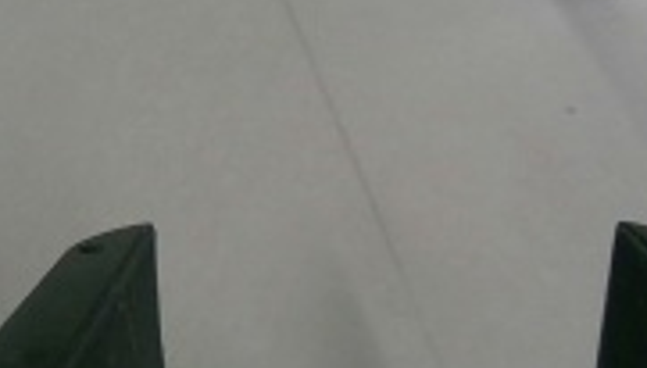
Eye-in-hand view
depth from camera for the point at (216, 130)
Answer: 0.207 m
Range to the point at (580, 223)?
Answer: 0.196 m
How far away does the point at (198, 291) sit from the point where this was shot?
Answer: 0.186 m
